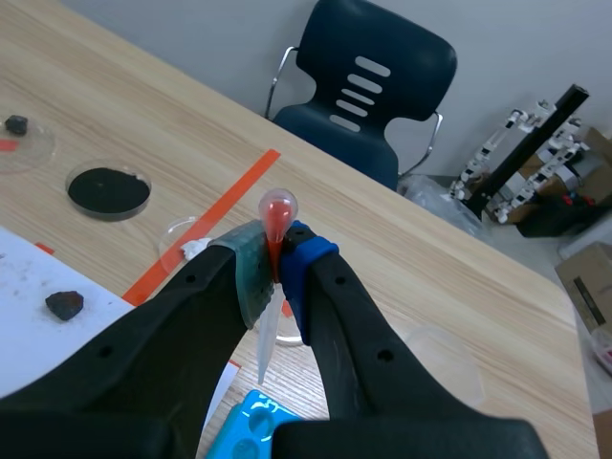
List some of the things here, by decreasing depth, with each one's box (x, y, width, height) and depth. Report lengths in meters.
- cardboard box: [486, 203, 54, 22]; 2.064 m
- cardboard box: [556, 243, 56, 90]; 1.942 m
- cardboard box: [518, 149, 61, 48]; 1.908 m
- clear plastic bag: [401, 175, 90, 68]; 1.743 m
- dark blue chair: [265, 0, 192, 190]; 1.121 m
- petri dish: [405, 325, 80, 82]; 0.445 m
- petri dish: [158, 216, 62, 57]; 0.434 m
- dark rock: [4, 115, 24, 22]; 0.434 m
- petri dish: [0, 107, 55, 67]; 0.432 m
- black powder: [68, 167, 82, 54]; 0.430 m
- orange tape strip: [0, 139, 19, 13]; 0.426 m
- petri dish: [253, 303, 50, 44]; 0.399 m
- orange tape strip: [122, 149, 158, 157]; 0.389 m
- dark rock: [45, 291, 38, 30]; 0.327 m
- blue plastic tray: [206, 390, 94, 69]; 0.263 m

